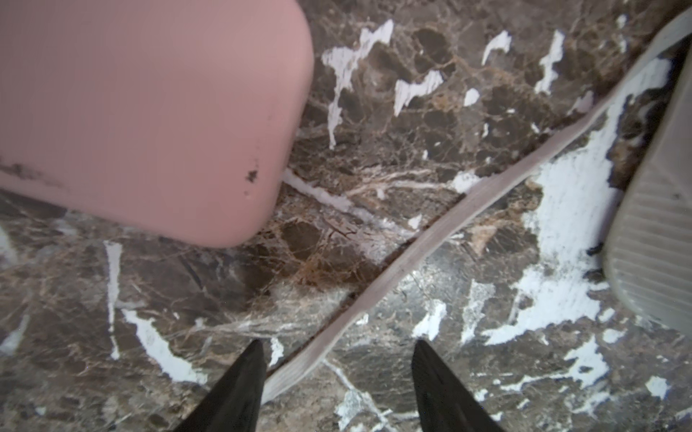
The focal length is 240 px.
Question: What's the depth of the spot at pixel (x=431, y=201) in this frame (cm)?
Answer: 10.7 cm or so.

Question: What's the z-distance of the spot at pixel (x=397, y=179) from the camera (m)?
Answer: Looks like 0.103 m.

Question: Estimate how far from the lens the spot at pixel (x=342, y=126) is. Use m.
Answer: I'd say 0.094 m.

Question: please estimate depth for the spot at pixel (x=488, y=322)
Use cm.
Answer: Depth: 13.1 cm.

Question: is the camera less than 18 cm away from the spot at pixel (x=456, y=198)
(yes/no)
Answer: yes

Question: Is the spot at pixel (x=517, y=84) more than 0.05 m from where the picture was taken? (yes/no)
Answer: yes

